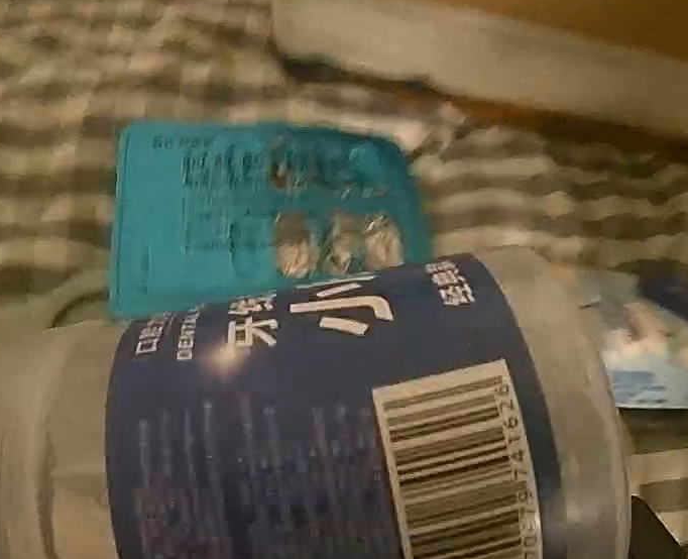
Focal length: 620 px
<question>Please report the distance between the lens and the teal blister pack @ 259,215. I need it in mm. Leave out the unit. (Use 'n/a' if it's out of view.)</question>
<answer>182</answer>
<question>Of the two, the point at 685,26 and the point at 239,517, which is closest to the camera?</question>
<answer>point at 239,517</answer>
<question>Report the depth value at the point at 662,487. I need it in mm. Leave out the unit.</question>
<answer>148</answer>
